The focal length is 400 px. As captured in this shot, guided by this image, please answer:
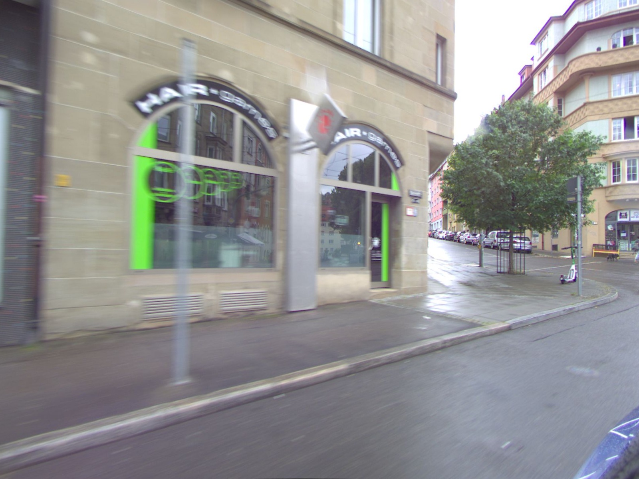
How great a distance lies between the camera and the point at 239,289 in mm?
6742

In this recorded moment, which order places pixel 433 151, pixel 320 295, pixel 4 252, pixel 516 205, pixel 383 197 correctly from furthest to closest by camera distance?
pixel 516 205, pixel 433 151, pixel 383 197, pixel 320 295, pixel 4 252

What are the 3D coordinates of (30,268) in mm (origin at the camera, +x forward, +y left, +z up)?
(4856, 3634, -344)

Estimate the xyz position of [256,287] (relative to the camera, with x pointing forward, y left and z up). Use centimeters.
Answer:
(695, 111, -82)

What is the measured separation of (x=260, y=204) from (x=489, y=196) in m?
10.3

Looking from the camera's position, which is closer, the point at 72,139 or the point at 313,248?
the point at 72,139

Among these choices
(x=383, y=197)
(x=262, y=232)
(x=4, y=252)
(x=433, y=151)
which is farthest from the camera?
(x=433, y=151)

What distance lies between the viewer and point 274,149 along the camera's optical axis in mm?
7239

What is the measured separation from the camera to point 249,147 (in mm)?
8795

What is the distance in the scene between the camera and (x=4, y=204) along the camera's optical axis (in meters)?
4.67

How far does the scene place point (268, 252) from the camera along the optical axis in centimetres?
734

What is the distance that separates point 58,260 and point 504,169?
45.5ft

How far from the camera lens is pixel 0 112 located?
4682 mm

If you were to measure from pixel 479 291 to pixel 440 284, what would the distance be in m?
1.34

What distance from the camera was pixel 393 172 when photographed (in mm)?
9337

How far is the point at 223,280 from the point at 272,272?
3.18 feet

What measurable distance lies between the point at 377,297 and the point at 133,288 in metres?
5.18

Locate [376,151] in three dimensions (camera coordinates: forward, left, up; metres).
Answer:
(8.93, -1.29, 1.90)

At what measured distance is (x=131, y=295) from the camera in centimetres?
563

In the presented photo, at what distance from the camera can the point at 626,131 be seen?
1178 inches

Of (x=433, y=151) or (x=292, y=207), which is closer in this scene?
(x=292, y=207)

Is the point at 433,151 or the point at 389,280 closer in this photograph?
the point at 389,280

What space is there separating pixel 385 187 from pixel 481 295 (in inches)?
132
